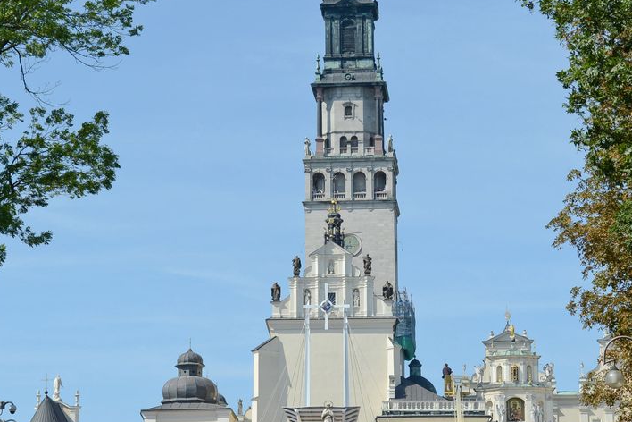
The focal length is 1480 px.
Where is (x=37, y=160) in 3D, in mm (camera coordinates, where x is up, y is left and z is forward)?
(1036, 5716, 30409)

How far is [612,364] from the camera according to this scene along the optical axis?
36.3 metres

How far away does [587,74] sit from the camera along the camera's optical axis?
23.9 meters

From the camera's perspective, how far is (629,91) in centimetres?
2348

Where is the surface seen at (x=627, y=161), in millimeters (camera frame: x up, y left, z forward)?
(786, -4923, 23575)

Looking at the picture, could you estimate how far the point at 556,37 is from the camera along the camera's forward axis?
26.4 metres

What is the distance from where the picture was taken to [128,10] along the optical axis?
3152 cm

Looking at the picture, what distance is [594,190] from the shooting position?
40.6 m

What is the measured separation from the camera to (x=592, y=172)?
3905cm

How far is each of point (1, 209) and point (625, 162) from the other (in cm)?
1252

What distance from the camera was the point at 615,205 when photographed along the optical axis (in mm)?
37073

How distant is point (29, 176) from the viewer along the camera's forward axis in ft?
99.3

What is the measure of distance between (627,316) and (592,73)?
16300 millimetres

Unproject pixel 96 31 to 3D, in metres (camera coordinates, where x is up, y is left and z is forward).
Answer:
(3.77, 4.61, 31.11)

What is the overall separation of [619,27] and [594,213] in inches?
721

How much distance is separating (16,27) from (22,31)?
21cm

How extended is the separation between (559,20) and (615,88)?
1.94m
